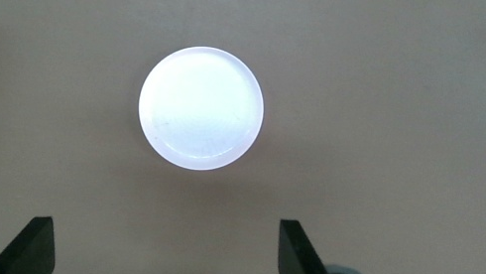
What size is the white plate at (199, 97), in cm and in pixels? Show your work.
Actual size ≈ 18.7 cm
Opposite edges: (139, 108), (263, 108)
Apparent size = 263 − 139 = 124 px
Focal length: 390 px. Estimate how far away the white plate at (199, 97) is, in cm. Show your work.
Depth = focal length × actual size ÷ apparent size = 390 × 18.7 ÷ 124 = 58.8 cm
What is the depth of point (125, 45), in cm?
59.3
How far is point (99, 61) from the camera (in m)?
0.596
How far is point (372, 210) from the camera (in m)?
0.594
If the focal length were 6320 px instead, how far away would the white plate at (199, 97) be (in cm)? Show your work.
Depth = focal length × actual size ÷ apparent size = 6320 × 18.7 ÷ 124 = 953.1 cm
